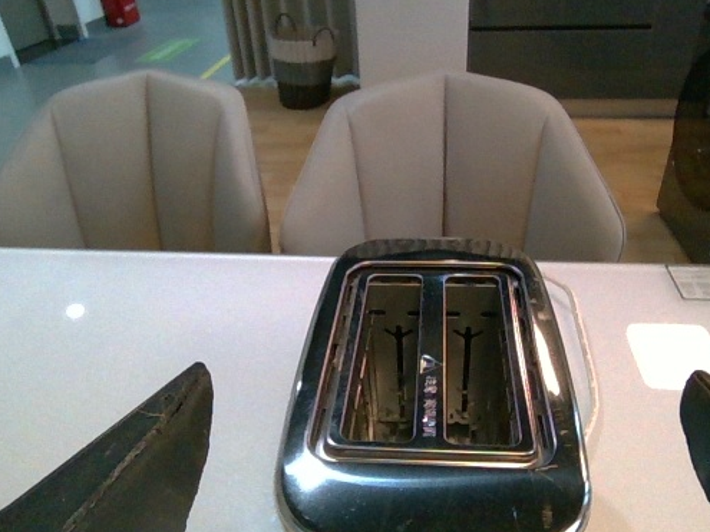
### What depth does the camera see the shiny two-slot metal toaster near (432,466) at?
26.8 centimetres.

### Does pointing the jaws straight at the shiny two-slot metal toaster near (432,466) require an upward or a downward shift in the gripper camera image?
Down in the wrist-cam view.

